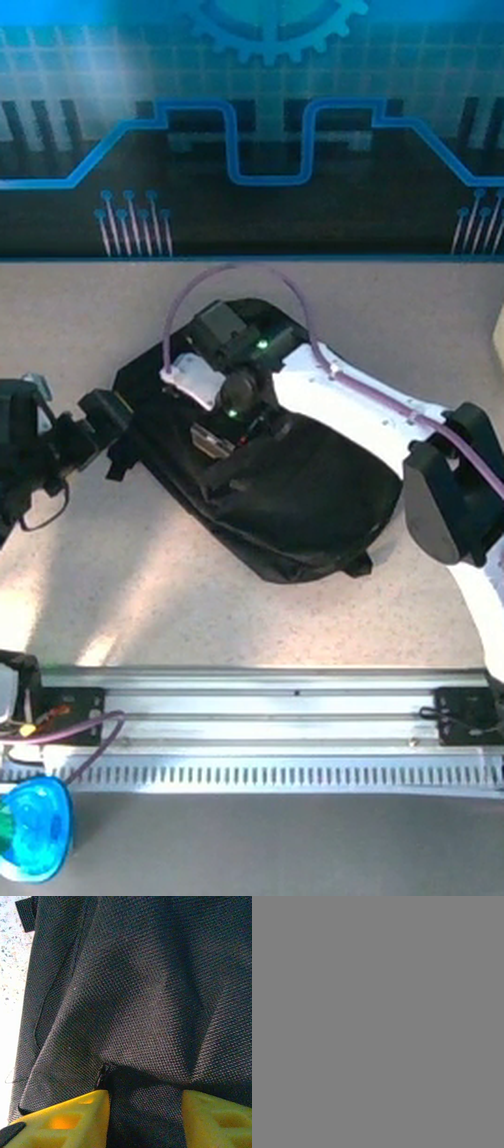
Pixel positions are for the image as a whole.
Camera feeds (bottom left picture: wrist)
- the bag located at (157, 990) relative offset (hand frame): right by 0.4 cm, up by 4.9 cm, forward by 0.8 cm
